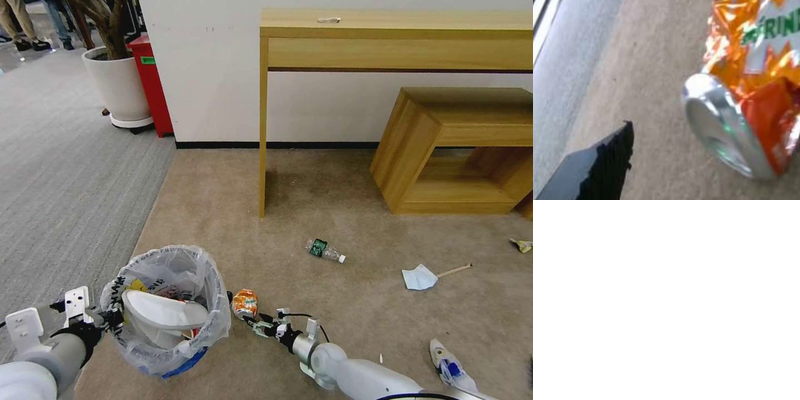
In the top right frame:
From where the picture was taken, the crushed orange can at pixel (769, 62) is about six inches away.
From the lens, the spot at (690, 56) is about twelve inches away.
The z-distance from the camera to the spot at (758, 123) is five inches.
